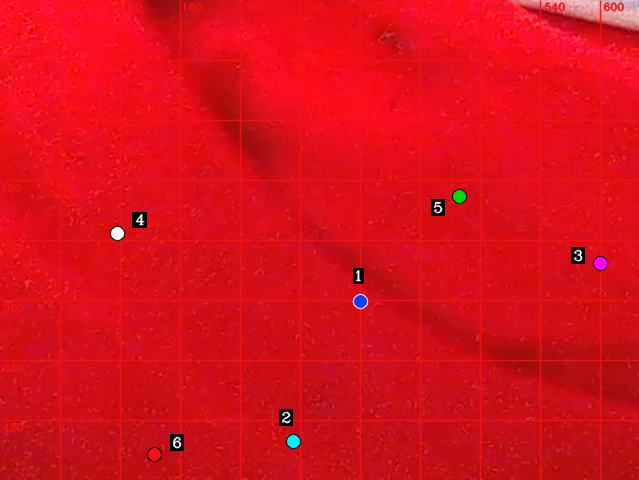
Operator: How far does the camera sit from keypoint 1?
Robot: 10.3 centimetres
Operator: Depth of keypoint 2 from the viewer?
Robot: 10.4 centimetres
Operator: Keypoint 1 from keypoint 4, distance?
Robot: 3.7 centimetres
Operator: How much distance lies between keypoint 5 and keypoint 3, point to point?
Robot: 2.1 centimetres
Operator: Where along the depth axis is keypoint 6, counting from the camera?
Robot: 10.6 centimetres
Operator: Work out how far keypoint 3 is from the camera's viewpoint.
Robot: 9.7 centimetres
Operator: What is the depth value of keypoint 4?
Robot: 10.6 centimetres
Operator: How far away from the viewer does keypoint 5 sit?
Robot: 10.0 centimetres
